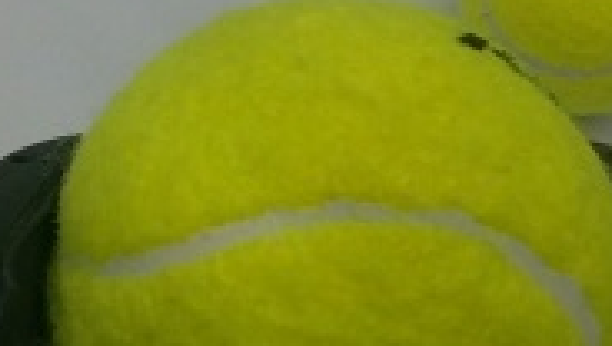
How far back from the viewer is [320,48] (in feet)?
0.22

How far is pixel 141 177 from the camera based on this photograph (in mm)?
67

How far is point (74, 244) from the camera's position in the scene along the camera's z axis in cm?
7.2

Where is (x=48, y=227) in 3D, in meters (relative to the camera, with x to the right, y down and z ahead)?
(-0.028, 0.006, 0.078)

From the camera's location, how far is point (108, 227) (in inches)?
2.69

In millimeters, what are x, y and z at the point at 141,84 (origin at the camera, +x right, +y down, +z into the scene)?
(-17, -9, 74)

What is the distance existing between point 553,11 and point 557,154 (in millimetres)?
109

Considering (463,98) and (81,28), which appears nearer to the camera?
(463,98)

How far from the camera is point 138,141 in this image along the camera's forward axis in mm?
69

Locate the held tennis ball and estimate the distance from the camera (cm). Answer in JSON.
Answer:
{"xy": [340, 281], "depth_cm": 6.1}

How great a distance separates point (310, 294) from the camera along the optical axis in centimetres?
6.1

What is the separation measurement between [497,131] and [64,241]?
4.5 cm

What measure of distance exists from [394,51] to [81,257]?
1.44 inches

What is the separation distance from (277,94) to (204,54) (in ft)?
0.04

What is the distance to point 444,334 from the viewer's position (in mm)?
61

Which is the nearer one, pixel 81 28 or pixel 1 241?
pixel 1 241

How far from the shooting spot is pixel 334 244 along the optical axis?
0.06 meters
